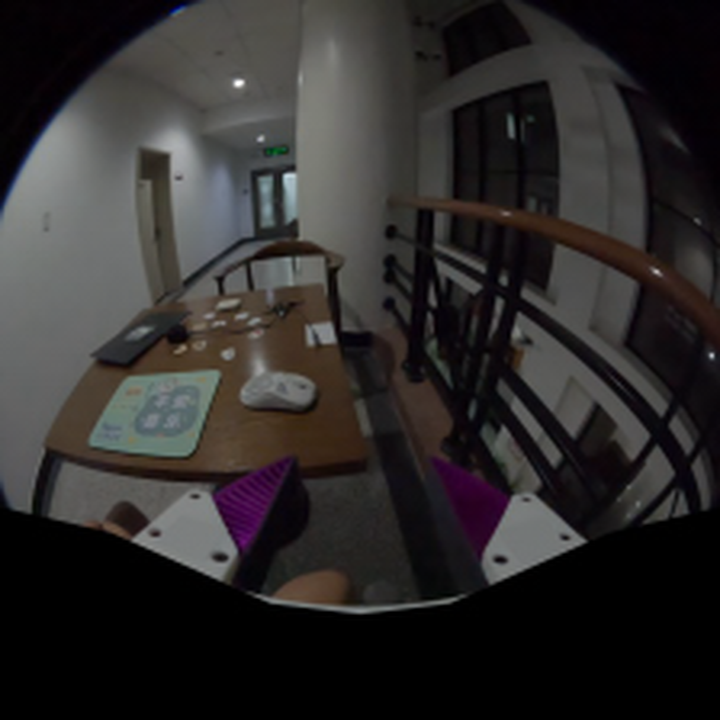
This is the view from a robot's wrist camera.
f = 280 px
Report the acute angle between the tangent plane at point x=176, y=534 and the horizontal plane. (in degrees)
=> 28°.
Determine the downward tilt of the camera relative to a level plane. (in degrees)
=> 33°.
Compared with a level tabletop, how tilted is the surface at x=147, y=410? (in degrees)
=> 1°.
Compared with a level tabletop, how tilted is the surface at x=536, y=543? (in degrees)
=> 27°.
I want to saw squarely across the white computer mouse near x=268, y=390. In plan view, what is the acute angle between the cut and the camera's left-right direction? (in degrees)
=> 86°.
